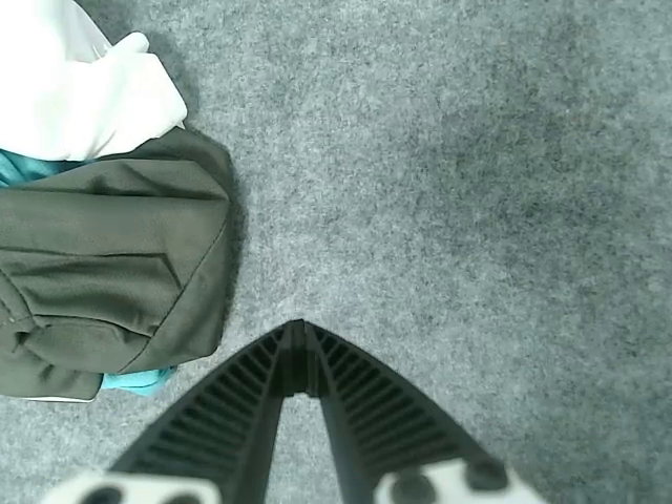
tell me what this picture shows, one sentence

A black ribbed gripper points over a grey felt-like surface, with a pile of dark olive, white and teal fabric at the left.

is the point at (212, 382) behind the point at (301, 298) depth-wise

no

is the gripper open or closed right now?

The gripper is closed, with its fingertips together.

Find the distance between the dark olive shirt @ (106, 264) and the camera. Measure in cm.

19.9 cm

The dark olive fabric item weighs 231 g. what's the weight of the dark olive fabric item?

231 g

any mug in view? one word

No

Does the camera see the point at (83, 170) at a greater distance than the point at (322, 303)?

no

